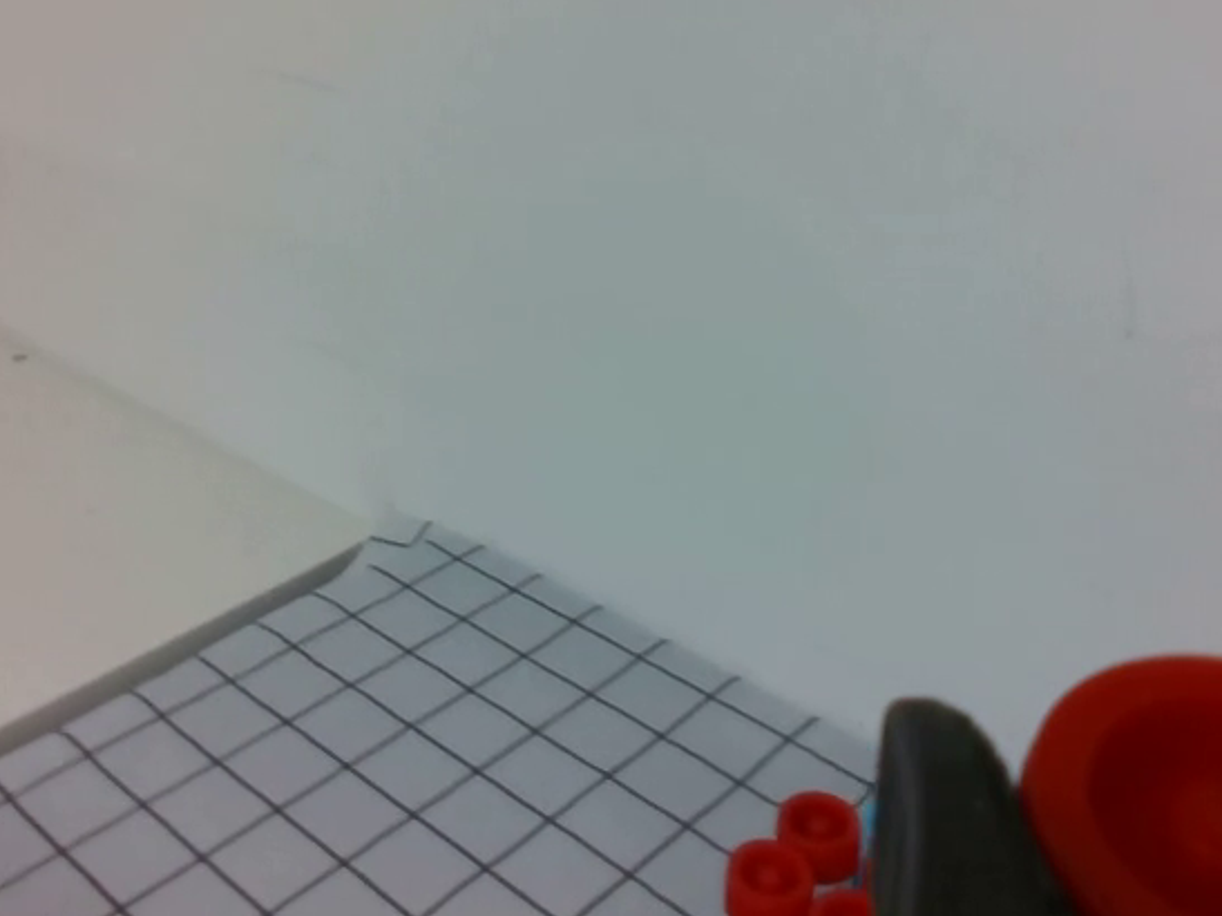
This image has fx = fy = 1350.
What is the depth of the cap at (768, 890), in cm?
42.9
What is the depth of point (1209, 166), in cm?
46.3
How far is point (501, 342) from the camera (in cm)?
72.5
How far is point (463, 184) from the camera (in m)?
0.699
